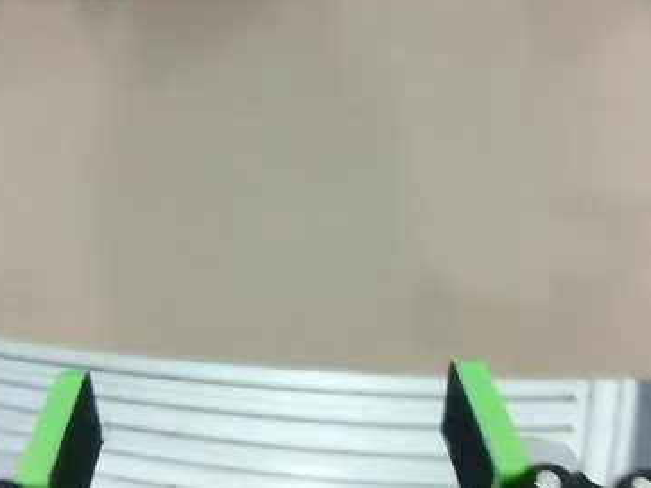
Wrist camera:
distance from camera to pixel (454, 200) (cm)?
Roughly 46.1 cm

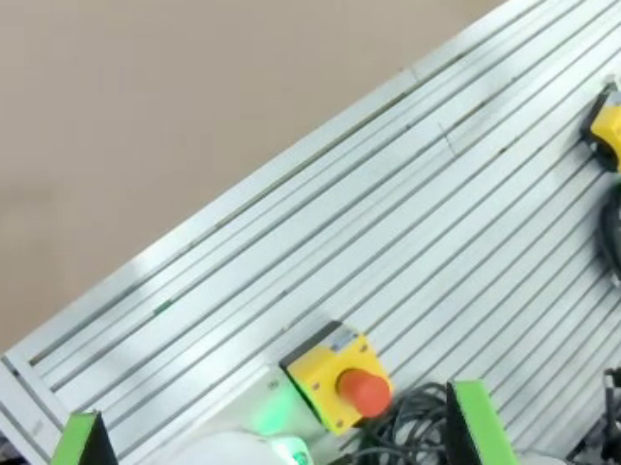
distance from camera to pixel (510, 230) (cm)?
Roughly 70.6 cm

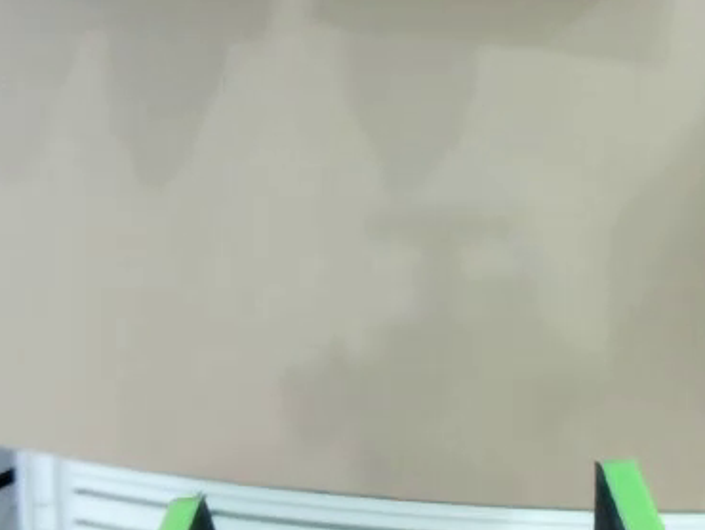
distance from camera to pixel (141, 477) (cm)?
Roughly 55.8 cm

